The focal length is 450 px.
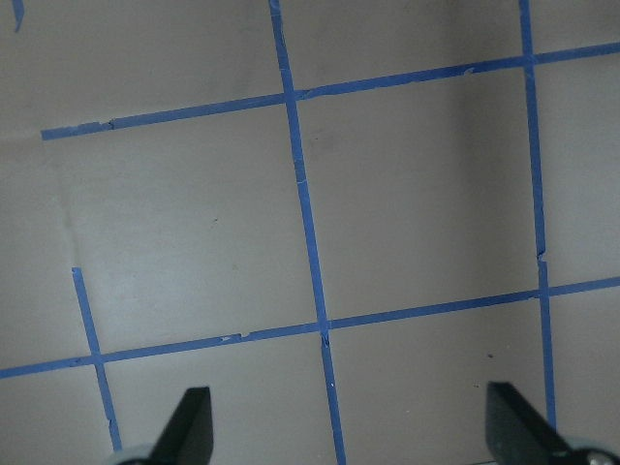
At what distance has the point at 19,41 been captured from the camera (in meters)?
0.433

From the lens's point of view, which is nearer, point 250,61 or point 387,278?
point 250,61

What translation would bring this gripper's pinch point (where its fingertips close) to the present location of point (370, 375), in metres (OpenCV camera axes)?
(0.052, 0.099, 0.335)

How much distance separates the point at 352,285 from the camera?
478mm

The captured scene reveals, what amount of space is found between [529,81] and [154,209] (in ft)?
1.307

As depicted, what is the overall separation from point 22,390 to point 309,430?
12.53 inches

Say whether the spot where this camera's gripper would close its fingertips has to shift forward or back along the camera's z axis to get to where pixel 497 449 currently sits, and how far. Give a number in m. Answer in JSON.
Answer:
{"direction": "back", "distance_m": 0.024}

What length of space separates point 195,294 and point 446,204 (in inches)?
10.96

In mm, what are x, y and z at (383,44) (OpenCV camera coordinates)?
(69, -184, 439)

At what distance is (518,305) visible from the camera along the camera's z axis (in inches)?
19.08

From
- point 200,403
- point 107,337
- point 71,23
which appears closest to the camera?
point 200,403

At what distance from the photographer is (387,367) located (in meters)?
0.494

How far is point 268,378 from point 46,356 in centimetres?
24.0

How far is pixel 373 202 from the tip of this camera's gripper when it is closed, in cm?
32.1

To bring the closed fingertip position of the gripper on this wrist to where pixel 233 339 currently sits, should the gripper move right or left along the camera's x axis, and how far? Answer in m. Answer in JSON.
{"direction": "left", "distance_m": 0.096}

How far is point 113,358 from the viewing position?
48.6 centimetres

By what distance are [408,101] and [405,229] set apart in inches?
5.07

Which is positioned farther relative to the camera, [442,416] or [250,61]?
[442,416]

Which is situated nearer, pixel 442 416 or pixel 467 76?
pixel 467 76

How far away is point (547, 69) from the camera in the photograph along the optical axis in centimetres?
44.5

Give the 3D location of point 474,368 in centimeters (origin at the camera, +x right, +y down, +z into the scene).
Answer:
(17.8, 15.0, 49.6)

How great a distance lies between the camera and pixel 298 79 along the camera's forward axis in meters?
0.444

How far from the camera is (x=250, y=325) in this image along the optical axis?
48.3 cm

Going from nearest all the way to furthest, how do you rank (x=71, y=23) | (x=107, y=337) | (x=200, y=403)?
(x=200, y=403)
(x=71, y=23)
(x=107, y=337)

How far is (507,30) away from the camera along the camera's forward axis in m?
0.439

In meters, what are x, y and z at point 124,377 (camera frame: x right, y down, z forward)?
(-0.204, 0.158, 0.490)

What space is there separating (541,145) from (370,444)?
0.371 metres
